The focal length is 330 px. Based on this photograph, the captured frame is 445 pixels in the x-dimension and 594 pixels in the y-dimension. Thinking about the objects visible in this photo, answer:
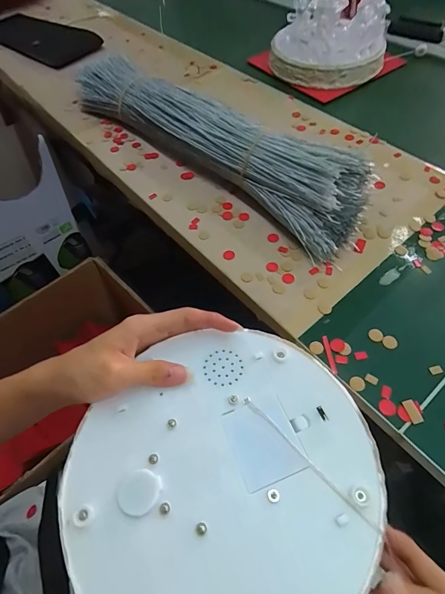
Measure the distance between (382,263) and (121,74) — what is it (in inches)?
20.58

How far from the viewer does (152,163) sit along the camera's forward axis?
50.9 cm

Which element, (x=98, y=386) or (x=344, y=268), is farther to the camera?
(x=344, y=268)

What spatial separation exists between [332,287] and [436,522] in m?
0.66

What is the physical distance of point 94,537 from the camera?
0.21 metres

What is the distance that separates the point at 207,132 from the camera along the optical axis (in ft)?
1.46

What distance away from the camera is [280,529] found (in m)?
0.21

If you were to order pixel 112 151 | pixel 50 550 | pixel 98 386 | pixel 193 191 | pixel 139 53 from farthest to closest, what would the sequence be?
pixel 139 53
pixel 112 151
pixel 193 191
pixel 50 550
pixel 98 386

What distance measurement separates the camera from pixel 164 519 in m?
0.21

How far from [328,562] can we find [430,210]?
402mm

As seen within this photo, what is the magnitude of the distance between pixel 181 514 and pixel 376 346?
232mm

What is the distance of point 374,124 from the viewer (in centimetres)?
64.5

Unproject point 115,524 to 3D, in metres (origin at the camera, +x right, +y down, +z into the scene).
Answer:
(-0.068, 0.145, 0.214)

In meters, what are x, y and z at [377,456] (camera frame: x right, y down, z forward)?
(0.107, 0.109, 0.230)

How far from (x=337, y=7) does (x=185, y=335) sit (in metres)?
0.58

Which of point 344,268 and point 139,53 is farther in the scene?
point 139,53

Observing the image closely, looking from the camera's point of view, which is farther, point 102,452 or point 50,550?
point 50,550

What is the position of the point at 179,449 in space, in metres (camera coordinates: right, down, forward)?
(-0.031, 0.109, 0.241)

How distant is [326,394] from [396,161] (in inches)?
15.17

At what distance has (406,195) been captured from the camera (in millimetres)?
441

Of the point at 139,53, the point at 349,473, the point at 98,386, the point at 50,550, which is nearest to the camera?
the point at 349,473

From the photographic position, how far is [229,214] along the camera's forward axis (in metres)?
0.44

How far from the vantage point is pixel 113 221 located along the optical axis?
59.81 inches
